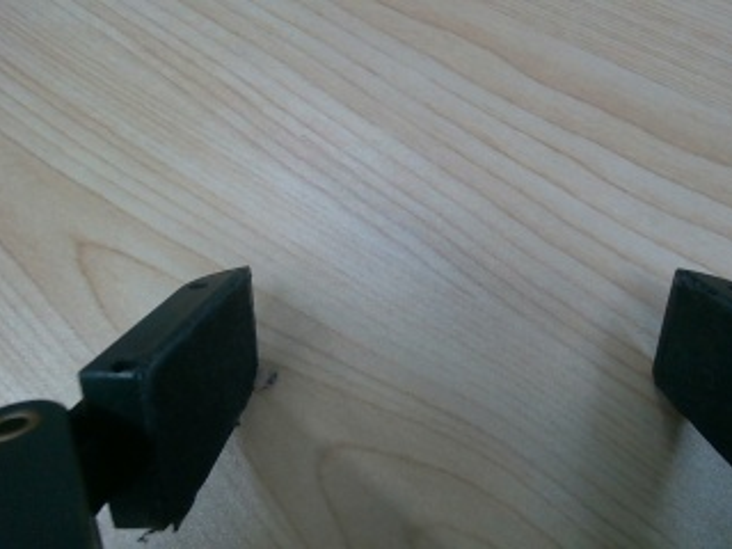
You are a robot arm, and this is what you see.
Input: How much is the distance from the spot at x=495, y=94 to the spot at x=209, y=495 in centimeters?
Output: roughly 11.9 centimeters
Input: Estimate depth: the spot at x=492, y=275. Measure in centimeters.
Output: roughly 11.1 centimeters
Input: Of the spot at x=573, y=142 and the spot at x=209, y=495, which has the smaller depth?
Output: the spot at x=209, y=495
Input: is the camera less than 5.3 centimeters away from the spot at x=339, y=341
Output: no
